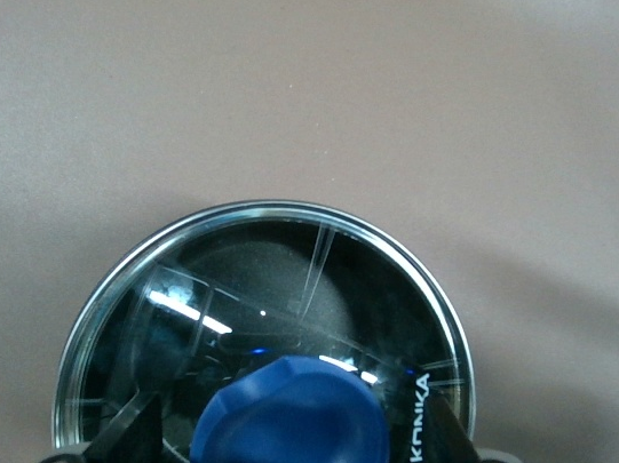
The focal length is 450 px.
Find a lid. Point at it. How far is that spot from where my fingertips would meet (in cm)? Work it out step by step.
Where the fingertips would meet: at (292, 421), depth ≈ 16.4 cm
Lid: at (246, 284), depth ≈ 23.4 cm
Ahead = object depth - fingertip depth = 23.4 - 16.4 = 7.0 cm
Right of the fingertips ≈ -2.9 cm
Down from the fingertips ≈ -4.6 cm
Distance = √(ahead² + right² + down²) = √(7.0² + (-2.9)² + (-4.6)²) = 8.9 cm
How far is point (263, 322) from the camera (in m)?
0.24
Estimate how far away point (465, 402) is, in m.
0.19
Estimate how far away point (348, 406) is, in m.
0.14
